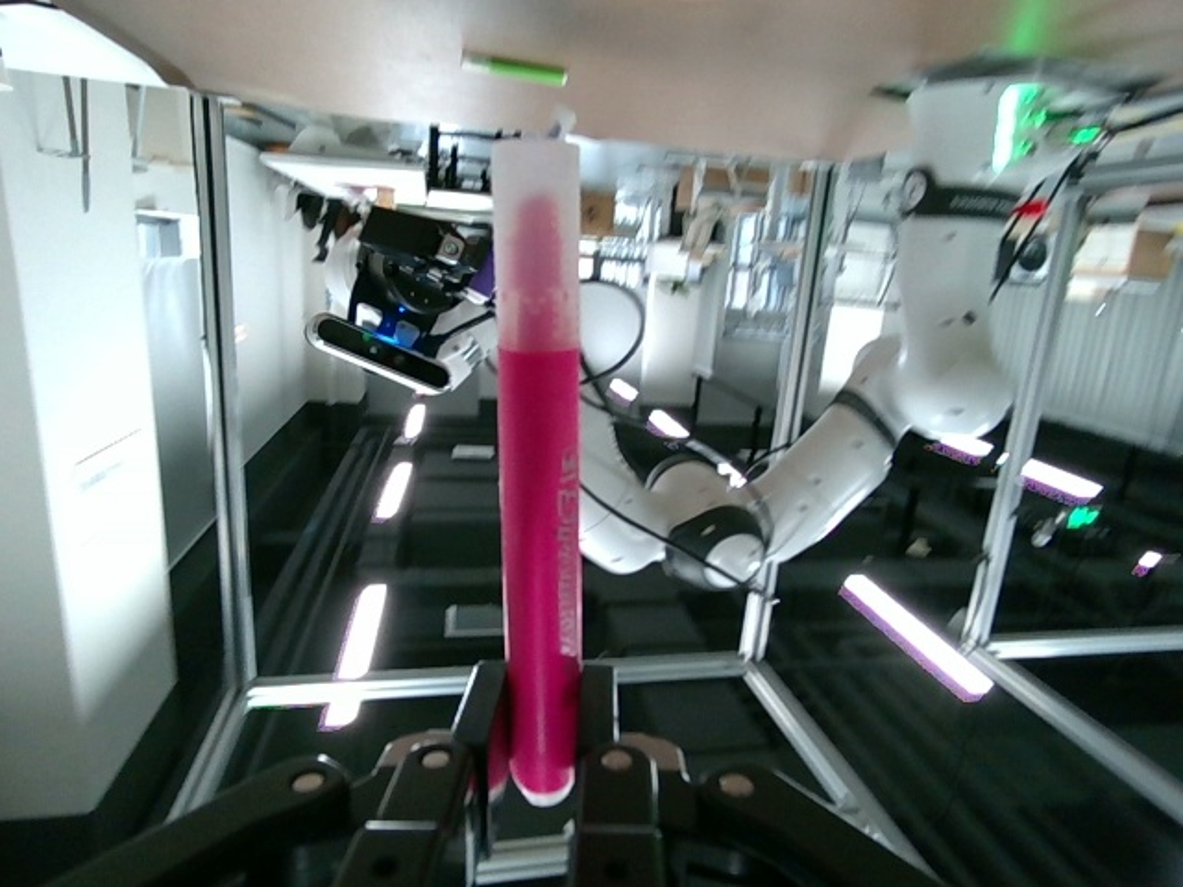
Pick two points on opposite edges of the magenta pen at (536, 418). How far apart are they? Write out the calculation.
Physical size ≈ 12.9 cm
Edges: (535, 802), (537, 141)
Apparent size = √((537 - 535)² + (802 - 141)²) = 661 px
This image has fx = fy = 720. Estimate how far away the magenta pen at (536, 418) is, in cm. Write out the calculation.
Distance from the camera = focal length × physical size / apparent size = 720 × 12.9 / 661 = 14.1 cm
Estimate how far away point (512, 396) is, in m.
0.13
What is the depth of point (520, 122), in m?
1.26
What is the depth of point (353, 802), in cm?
11.3
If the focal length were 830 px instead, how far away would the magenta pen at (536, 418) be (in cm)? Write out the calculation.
Distance from the camera = focal length × physical size / apparent size = 830 × 12.9 / 661 = 16.2 cm
